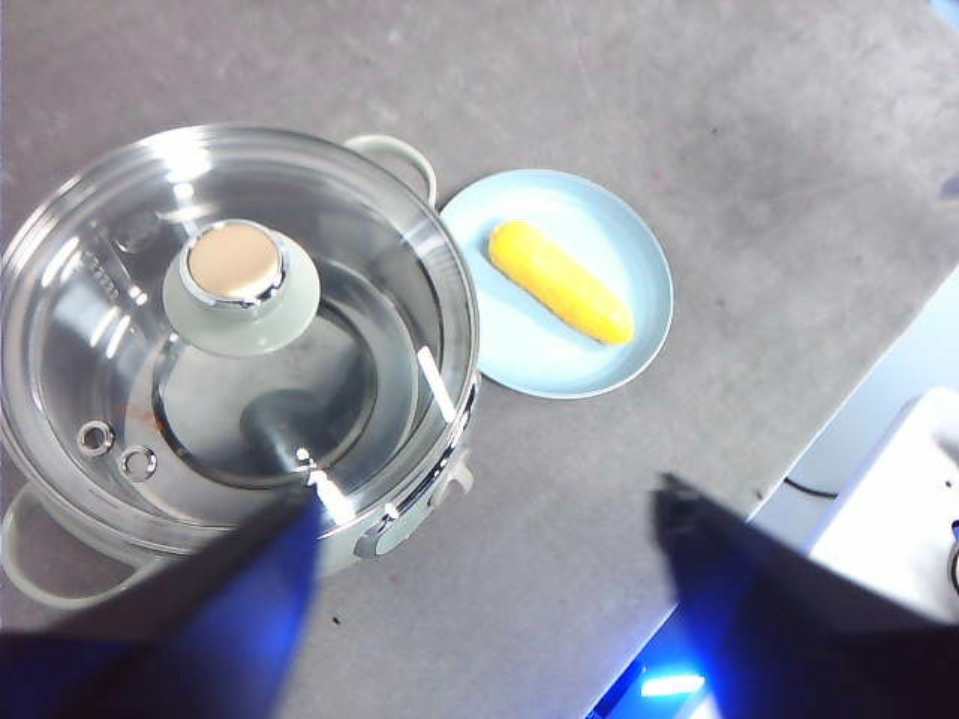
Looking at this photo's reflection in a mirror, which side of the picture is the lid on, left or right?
right

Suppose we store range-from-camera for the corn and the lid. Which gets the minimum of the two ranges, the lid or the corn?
the lid

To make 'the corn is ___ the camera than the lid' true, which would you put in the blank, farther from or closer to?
farther from

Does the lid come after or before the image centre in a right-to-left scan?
after

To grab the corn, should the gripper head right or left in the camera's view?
right

